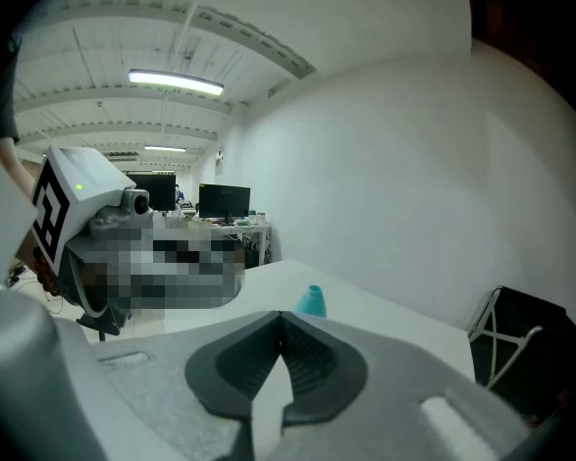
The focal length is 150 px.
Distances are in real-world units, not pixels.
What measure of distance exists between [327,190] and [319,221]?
29.6 centimetres

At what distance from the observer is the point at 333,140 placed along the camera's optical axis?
4.053ft

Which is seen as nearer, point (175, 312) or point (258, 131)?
point (175, 312)

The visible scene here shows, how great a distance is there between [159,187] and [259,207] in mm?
1268

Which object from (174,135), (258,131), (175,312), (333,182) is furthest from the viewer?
(174,135)

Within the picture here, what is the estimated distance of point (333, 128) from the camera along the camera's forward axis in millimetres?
1218

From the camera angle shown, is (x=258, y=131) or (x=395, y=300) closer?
(x=395, y=300)

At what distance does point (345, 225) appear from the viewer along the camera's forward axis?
123.2 centimetres

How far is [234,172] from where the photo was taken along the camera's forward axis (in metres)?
2.43

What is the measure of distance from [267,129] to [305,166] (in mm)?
950

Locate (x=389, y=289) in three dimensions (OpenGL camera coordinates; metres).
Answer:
(0.783, -0.448, -0.972)

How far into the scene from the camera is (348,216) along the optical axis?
47.65 inches

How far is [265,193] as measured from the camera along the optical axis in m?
1.97

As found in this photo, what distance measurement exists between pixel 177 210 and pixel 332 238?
1.63m

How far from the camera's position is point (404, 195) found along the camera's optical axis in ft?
2.90

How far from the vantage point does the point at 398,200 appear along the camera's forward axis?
0.92 meters

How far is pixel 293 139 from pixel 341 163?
0.69 metres

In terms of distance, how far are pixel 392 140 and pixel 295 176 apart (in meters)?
0.97

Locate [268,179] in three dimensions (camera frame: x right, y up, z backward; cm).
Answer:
(-25.6, 67.1, -190.6)

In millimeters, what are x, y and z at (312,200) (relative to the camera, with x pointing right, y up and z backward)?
(244, 298, -1458)

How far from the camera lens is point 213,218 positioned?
1.64 m

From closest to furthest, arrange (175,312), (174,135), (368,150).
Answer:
(175,312) → (368,150) → (174,135)

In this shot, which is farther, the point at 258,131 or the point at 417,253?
the point at 258,131
